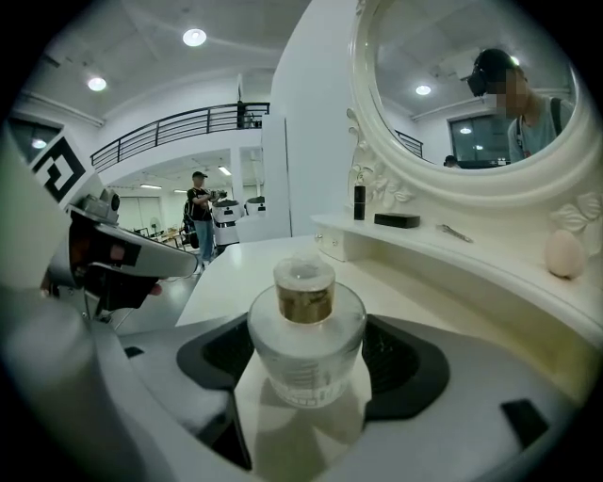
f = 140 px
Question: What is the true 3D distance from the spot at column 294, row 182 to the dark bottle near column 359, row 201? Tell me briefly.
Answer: 3.5 feet

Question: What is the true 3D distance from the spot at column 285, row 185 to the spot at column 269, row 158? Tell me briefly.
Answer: 1.1 feet

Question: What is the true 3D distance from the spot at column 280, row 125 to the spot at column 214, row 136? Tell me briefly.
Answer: 8.3 feet

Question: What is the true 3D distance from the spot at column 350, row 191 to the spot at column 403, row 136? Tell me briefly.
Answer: 0.7 feet

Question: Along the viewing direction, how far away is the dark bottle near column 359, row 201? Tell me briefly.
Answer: 0.9 feet from the camera.

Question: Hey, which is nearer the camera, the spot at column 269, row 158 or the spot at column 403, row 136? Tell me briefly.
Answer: The spot at column 403, row 136.

